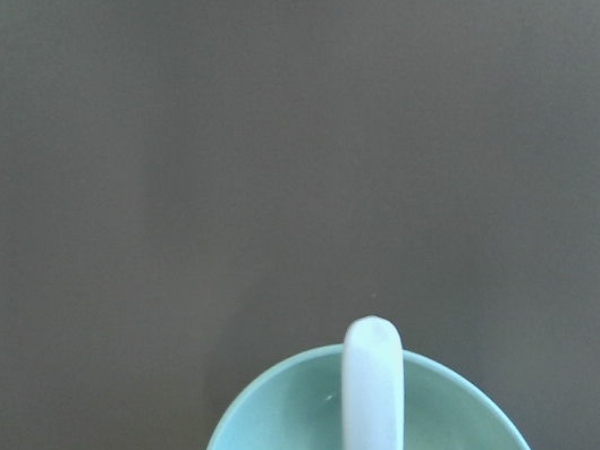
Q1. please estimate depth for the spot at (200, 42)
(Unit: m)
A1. 0.280 meters

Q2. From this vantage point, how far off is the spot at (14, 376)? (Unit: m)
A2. 0.306 meters

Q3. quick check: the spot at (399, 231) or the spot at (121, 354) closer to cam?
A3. the spot at (399, 231)

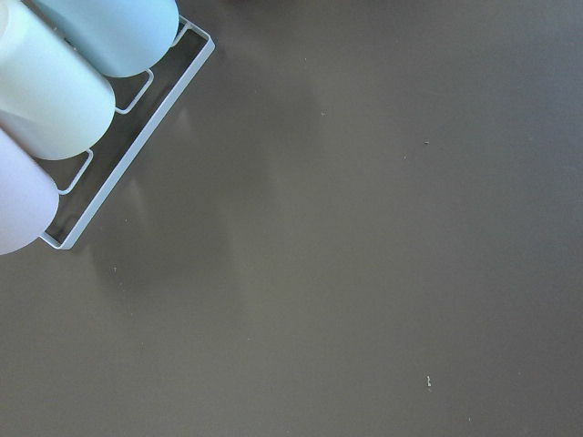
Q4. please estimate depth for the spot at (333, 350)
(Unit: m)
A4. 0.341 meters

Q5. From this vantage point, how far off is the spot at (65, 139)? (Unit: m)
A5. 0.265 meters

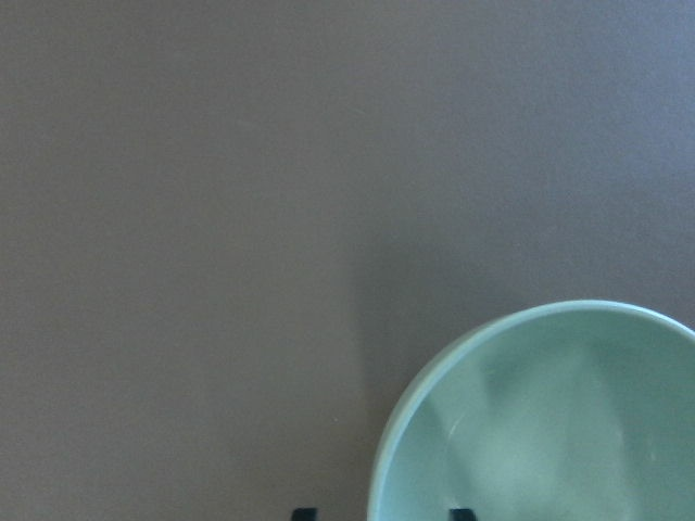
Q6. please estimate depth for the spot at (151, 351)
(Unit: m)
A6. 0.189 meters

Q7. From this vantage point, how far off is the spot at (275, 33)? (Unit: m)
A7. 0.196 meters

